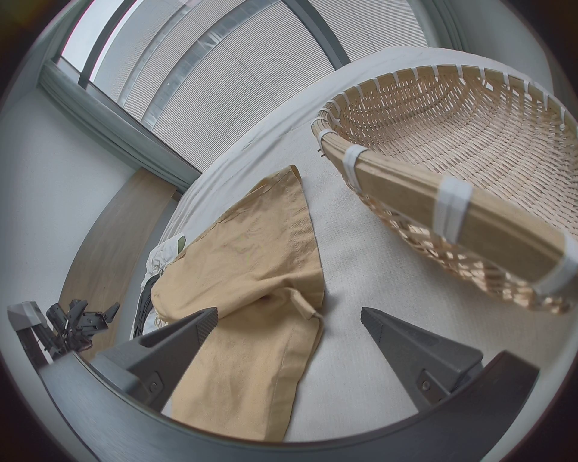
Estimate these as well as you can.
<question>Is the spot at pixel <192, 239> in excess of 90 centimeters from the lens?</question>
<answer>no</answer>
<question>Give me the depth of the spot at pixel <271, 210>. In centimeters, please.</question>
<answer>Maybe 21.2 centimeters.</answer>
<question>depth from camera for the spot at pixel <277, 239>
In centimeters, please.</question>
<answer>Roughly 17.4 centimeters.</answer>
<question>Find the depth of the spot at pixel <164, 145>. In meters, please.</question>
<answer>About 0.948 meters from the camera.</answer>
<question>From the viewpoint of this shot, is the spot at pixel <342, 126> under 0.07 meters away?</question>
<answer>no</answer>
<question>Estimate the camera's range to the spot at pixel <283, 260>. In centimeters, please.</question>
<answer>15.2 centimeters, roughly.</answer>
